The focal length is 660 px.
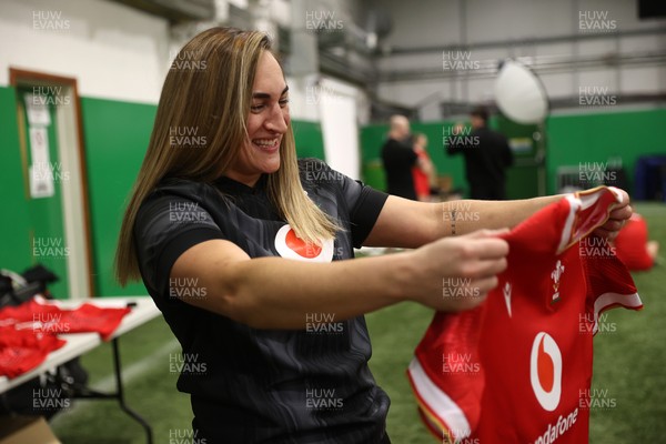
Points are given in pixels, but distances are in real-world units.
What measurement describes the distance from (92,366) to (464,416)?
379 cm

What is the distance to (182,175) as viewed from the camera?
1.12 m

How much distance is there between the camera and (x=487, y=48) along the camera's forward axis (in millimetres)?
15133

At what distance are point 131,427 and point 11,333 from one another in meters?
1.19

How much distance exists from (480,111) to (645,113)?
866cm

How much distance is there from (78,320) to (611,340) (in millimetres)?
3126

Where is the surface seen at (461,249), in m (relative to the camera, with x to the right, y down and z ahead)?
(0.15, 0.03, 0.78)

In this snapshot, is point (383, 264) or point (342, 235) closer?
point (383, 264)

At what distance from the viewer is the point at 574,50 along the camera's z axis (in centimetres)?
1470

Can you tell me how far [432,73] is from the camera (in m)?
15.5

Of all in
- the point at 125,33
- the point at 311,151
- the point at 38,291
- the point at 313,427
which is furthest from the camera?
the point at 311,151

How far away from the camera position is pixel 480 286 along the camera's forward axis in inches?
32.1

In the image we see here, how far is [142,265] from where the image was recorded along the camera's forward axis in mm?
1016

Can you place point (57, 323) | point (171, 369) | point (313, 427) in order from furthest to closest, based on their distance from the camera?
point (171, 369) → point (57, 323) → point (313, 427)

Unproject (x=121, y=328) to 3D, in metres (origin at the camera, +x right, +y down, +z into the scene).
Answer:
(-0.81, 0.41, 2.53)

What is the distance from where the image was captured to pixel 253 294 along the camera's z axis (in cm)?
85

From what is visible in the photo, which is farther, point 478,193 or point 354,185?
point 478,193

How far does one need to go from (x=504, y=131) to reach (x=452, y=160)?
255 cm

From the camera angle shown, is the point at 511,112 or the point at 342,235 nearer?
the point at 342,235

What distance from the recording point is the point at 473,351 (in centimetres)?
95

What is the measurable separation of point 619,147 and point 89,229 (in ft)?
37.4

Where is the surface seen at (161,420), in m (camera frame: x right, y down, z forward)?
(-0.84, 0.97, 3.23)

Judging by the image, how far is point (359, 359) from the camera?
115cm
